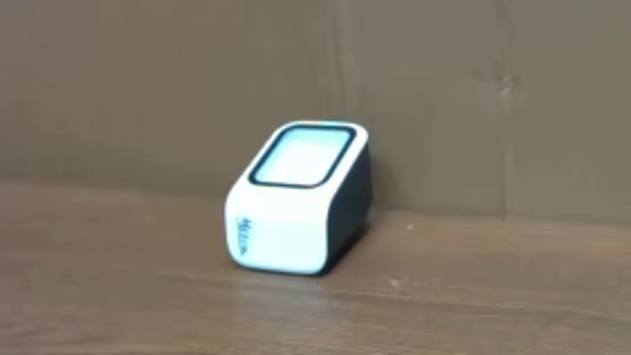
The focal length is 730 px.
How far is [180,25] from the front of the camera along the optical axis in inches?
29.08

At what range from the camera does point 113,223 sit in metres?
0.733

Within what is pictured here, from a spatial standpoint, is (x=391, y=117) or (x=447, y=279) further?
(x=391, y=117)

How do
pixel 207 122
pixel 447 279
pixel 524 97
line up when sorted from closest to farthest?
1. pixel 447 279
2. pixel 524 97
3. pixel 207 122

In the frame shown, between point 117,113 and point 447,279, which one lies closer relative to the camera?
point 447,279

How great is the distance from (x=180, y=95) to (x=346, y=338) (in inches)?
14.75

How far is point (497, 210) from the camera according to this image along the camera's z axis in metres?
0.638

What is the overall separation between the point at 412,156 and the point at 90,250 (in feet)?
0.962

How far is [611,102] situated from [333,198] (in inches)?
9.23

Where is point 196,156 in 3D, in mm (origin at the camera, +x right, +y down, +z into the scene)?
(-117, -20, 788)

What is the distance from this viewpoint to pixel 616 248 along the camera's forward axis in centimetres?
54.7

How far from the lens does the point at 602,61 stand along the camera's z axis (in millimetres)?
551

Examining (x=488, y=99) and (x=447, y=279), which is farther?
(x=488, y=99)

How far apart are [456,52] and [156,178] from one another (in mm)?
375

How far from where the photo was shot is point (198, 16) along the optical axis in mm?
725

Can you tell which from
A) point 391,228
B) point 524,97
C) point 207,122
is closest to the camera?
point 524,97

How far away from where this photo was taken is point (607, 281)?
0.499m

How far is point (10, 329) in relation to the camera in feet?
1.835

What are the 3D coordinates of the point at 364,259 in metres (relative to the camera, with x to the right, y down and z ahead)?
(0.041, 0.066, 0.590)

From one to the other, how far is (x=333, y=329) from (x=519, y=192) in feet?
0.753

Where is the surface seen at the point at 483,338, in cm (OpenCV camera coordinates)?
(10.9, 10.4, 45.5)

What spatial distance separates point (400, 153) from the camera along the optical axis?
2.189 feet

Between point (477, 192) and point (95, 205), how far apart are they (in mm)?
391
